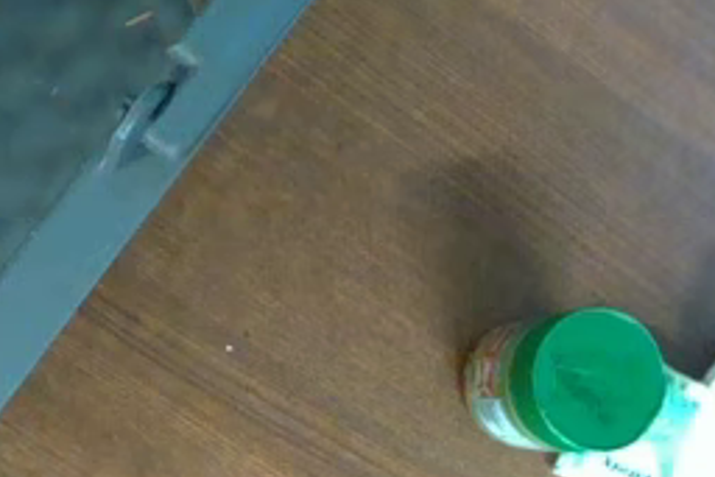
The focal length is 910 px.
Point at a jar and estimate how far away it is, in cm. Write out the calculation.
Pixel: (568, 377)
Endpoints: (465, 379), (666, 379)
Span in pixels = 666 − 465 = 201 px
True span ≈ 9.5 cm
Depth = focal length × true span ÷ span in pixels = 910 × 9.5 ÷ 201 = 43.0 cm
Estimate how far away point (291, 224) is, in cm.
47.7
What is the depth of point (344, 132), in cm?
48.4
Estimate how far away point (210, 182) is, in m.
0.471
